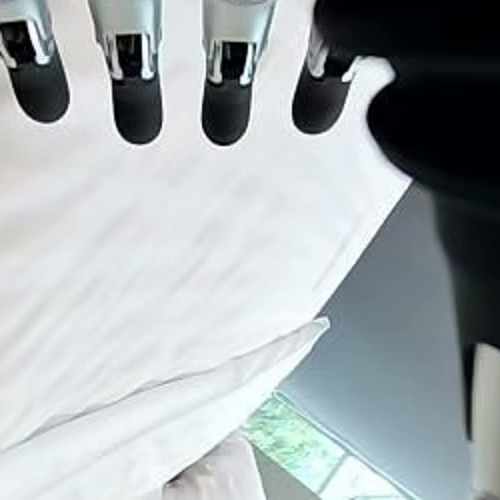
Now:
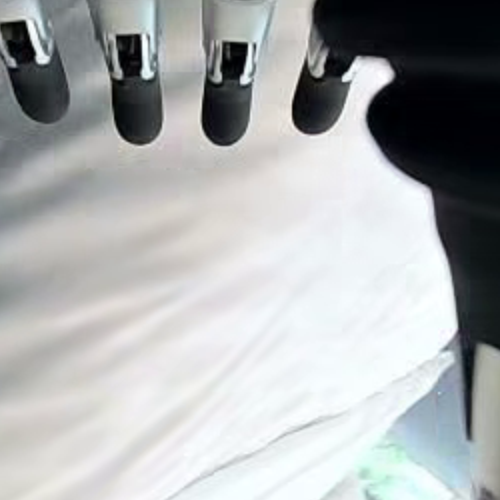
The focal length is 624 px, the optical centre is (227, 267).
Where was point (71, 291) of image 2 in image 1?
out of view
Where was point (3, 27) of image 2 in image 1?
on the gripper
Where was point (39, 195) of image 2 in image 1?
out of view
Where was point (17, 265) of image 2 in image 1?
out of view
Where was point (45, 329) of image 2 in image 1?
out of view
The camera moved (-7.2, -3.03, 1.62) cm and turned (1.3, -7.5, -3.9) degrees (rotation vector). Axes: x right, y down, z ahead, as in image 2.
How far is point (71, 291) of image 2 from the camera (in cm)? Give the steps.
Same point in image 1: out of view, so can't triangulate
Depth by eye ≈ 26.8 cm
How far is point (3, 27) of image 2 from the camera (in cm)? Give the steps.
Same point in image 1: it moves with the camera, so can't triangulate
Depth by eye ≈ 13.5 cm
